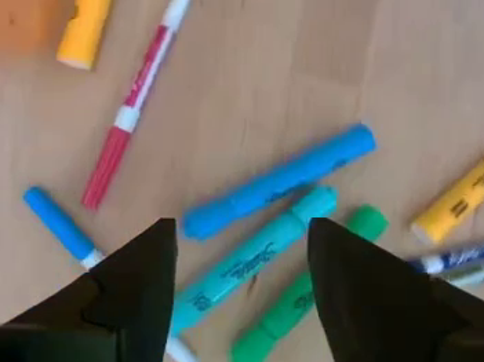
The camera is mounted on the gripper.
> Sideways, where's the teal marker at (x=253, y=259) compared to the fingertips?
2.5cm right, roughly.
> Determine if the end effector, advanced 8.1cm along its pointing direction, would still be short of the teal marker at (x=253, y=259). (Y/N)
Y.
